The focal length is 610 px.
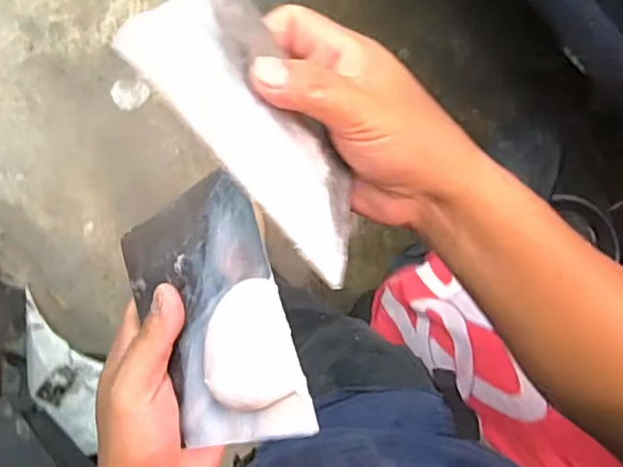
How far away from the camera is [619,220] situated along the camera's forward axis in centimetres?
153.6

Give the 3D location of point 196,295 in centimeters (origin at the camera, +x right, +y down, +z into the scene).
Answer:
(-6.3, 3.5, 33.1)

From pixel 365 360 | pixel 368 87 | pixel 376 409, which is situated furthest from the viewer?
pixel 365 360

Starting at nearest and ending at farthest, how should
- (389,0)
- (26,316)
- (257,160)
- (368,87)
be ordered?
(257,160)
(368,87)
(26,316)
(389,0)

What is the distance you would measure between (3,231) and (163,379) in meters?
1.194

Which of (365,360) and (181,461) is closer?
(181,461)

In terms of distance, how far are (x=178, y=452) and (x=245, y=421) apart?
49 millimetres

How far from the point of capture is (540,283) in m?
0.365

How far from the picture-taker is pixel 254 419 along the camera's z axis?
308mm

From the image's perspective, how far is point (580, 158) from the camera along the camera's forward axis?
1.536 m

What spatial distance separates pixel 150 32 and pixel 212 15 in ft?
0.160

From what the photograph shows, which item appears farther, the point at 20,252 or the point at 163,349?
the point at 20,252

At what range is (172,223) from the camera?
337 millimetres

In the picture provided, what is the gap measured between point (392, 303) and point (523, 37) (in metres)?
0.768

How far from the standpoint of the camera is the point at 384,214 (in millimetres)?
342

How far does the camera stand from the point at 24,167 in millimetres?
1365

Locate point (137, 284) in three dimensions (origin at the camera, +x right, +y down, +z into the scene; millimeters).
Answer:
(-103, 30, 351)

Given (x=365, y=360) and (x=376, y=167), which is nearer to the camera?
(x=376, y=167)

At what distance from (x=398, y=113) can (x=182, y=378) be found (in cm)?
18.2

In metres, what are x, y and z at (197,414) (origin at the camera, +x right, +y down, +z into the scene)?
(-0.063, 0.100, 0.329)

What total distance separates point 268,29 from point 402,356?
1.642 ft

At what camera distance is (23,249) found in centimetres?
134.5

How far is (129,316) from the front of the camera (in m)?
0.349
